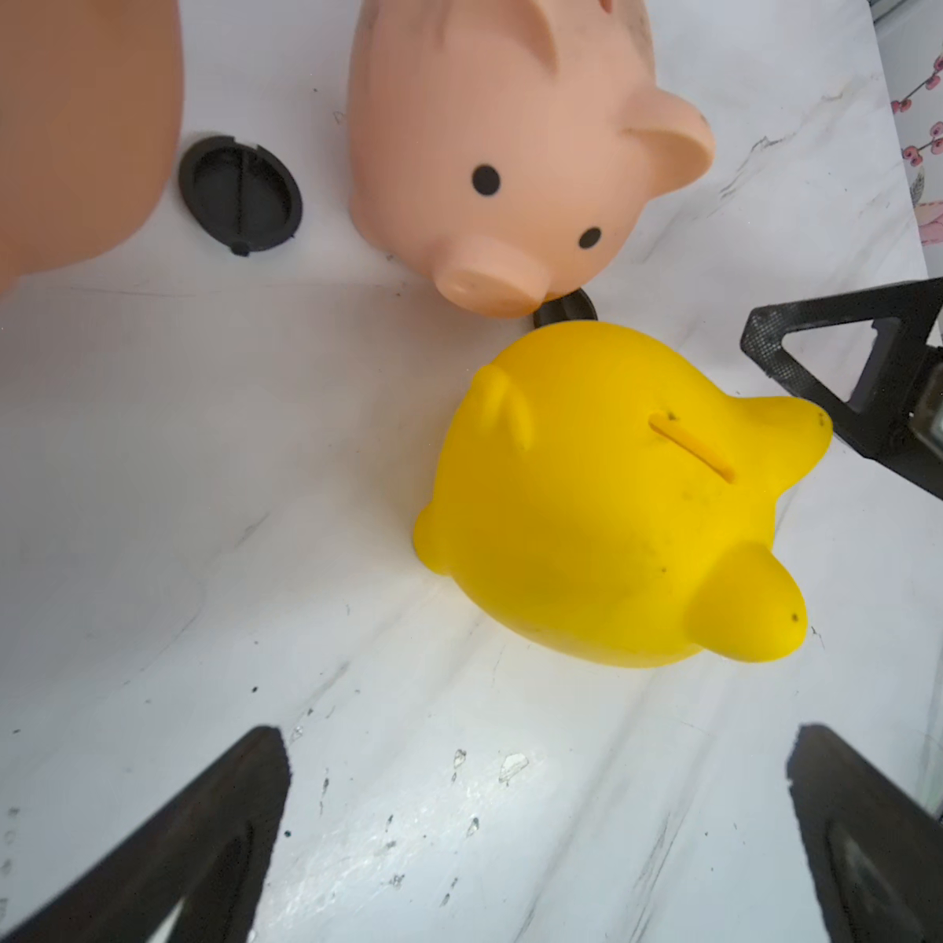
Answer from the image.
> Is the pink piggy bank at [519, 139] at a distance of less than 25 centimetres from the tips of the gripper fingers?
Yep.
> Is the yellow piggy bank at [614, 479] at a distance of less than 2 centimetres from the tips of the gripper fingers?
Nope.
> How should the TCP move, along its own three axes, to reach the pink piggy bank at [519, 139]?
Left: 0.6 centimetres, then up: 9.6 centimetres, then forward: 9.6 centimetres.
